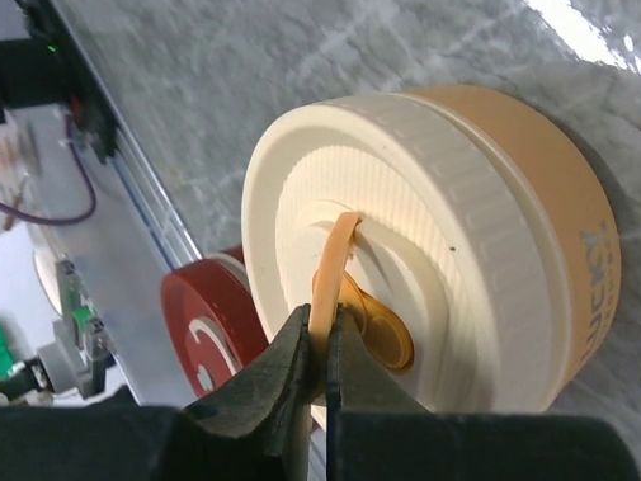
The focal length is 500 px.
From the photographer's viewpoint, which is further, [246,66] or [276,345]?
[246,66]

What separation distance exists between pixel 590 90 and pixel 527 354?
0.261 feet

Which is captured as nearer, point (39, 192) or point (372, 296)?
point (372, 296)

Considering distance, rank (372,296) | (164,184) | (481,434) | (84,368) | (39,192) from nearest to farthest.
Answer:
(481,434) → (372,296) → (164,184) → (39,192) → (84,368)

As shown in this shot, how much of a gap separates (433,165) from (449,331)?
0.04m

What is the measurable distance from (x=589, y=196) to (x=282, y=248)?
0.306ft

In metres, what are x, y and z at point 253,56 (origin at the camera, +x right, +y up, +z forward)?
(-0.035, 0.095, 0.263)

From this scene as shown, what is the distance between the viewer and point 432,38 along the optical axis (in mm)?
174

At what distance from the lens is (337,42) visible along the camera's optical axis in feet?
0.69

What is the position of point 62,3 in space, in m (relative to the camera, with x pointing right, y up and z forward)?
(-0.239, 0.221, 0.478)

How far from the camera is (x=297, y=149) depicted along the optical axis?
0.14 meters

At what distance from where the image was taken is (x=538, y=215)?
0.11 metres

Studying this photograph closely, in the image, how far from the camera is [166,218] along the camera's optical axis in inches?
17.40

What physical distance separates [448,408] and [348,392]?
0.179 ft

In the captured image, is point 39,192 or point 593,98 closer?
point 593,98

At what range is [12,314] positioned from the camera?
1956mm

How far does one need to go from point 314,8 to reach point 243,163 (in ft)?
0.37

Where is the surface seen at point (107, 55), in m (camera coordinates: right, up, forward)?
(-0.179, 0.156, 0.430)

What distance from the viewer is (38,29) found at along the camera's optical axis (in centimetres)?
52.0

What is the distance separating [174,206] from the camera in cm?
41.9

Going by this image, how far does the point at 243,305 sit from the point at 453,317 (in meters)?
0.14

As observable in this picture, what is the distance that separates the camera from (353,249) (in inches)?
5.42

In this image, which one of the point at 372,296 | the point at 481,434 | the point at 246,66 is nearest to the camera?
the point at 481,434
